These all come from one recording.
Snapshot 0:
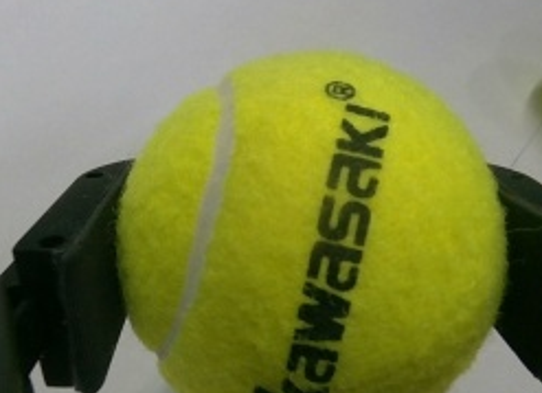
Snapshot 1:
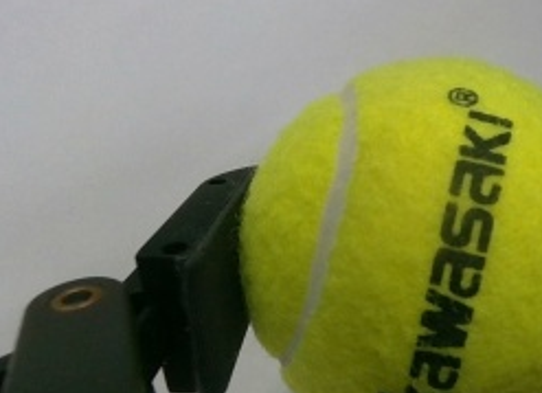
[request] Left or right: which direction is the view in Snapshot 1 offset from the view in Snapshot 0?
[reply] Left
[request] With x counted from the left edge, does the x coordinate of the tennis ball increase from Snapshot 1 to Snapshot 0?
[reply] No
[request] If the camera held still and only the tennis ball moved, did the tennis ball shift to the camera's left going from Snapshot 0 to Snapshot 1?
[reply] No
